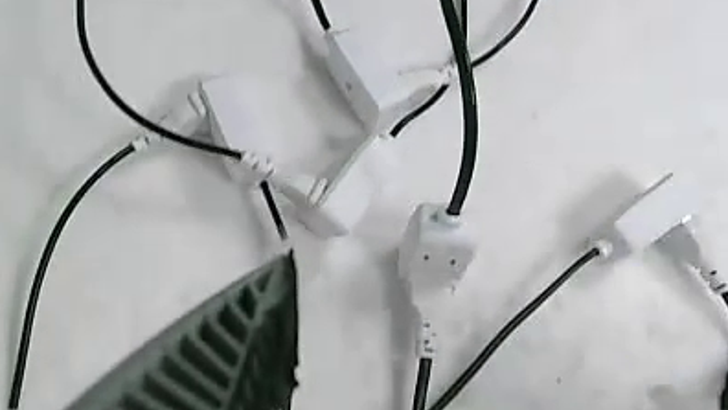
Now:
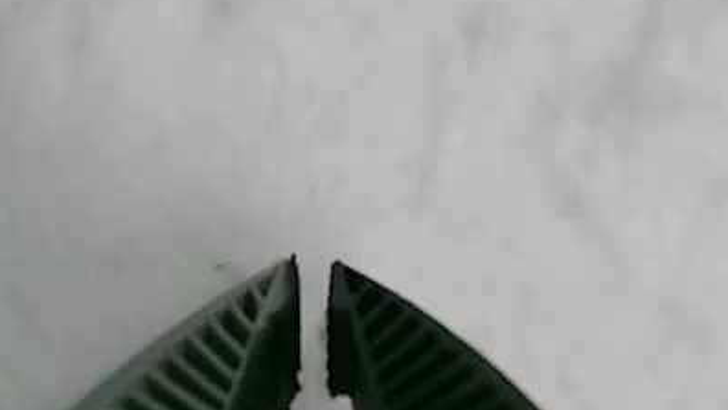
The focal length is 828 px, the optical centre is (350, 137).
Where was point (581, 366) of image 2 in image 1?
out of view
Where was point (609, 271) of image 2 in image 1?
out of view
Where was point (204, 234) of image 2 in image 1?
out of view
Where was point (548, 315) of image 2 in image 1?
out of view
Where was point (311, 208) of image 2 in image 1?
out of view
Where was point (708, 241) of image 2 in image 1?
out of view
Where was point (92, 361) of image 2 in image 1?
out of view
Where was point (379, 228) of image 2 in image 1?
out of view
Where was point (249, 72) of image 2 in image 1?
out of view
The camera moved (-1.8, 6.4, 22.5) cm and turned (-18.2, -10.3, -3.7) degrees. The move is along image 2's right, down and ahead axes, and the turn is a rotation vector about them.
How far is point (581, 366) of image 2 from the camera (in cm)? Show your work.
Match in image 1: out of view, so can't triangulate
Depth by eye ~ 13.2 cm
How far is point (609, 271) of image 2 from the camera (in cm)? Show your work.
Match in image 1: out of view, so can't triangulate
Depth by eye ~ 13.4 cm
